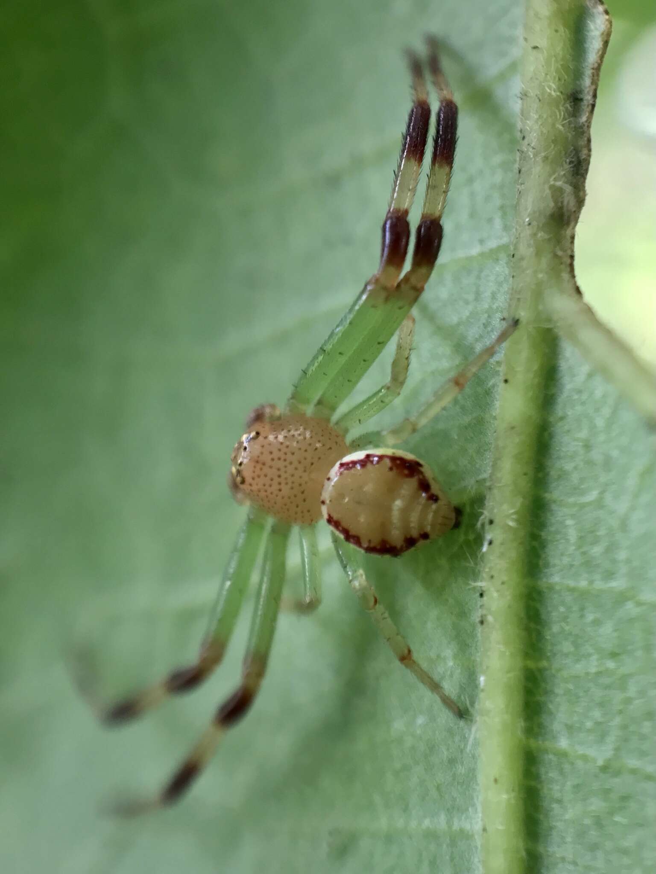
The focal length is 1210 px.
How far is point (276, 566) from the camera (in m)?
0.03
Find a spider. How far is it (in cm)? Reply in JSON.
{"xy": [336, 463], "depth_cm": 3.0}
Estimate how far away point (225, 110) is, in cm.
3.4
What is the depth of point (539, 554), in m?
0.03
